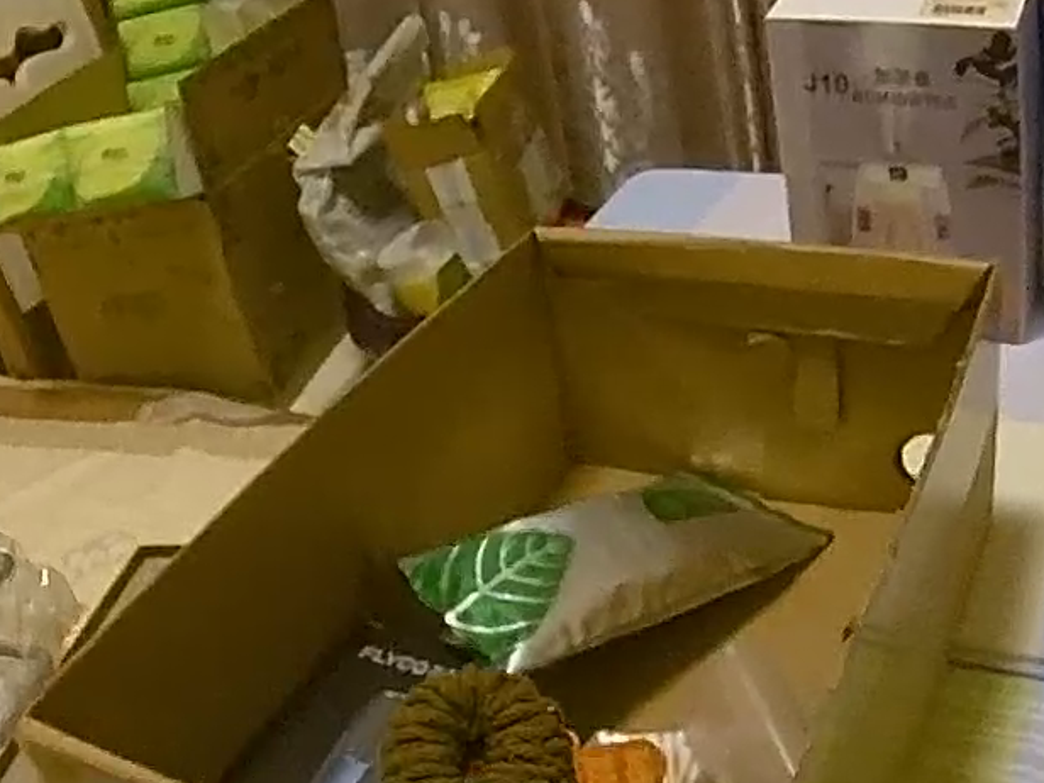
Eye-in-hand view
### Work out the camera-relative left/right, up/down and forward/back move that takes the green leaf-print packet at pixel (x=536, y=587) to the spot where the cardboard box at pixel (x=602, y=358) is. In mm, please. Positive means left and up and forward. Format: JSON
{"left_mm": -38, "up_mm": 102, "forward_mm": 118}

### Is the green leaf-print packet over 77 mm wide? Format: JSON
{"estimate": false}

